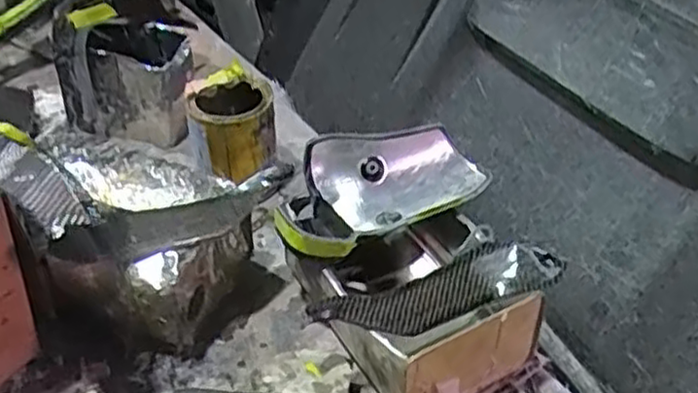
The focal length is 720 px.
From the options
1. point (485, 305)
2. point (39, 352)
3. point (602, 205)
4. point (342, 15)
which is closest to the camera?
point (485, 305)

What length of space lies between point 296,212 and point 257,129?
0.145m

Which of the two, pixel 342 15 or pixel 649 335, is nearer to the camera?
pixel 649 335

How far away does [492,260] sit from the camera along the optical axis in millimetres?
684

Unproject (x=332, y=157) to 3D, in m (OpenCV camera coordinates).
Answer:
(-0.016, -0.040, 0.739)

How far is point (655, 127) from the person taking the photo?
121.1cm

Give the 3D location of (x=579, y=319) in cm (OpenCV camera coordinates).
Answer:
(44.0, 23.4, 137.7)

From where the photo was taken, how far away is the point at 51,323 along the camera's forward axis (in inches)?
28.95

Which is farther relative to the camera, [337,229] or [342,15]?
[342,15]

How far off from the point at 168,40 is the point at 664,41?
792 millimetres

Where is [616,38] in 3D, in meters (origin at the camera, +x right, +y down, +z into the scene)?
(0.462, -0.273, 1.248)

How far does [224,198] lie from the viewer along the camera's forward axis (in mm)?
731

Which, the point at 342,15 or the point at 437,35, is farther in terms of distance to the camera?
the point at 342,15

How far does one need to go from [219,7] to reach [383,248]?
1552 millimetres

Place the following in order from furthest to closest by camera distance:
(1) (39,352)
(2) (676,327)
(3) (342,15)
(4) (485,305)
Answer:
(3) (342,15) > (2) (676,327) > (1) (39,352) > (4) (485,305)

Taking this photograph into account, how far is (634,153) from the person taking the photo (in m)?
1.283

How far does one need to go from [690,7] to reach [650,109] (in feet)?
0.569

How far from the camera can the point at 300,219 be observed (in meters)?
0.756

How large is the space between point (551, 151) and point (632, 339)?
0.390 meters

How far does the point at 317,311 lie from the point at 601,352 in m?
0.875

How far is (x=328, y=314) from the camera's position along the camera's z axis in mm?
646

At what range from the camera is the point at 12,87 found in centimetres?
110.6

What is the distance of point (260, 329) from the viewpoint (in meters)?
0.755
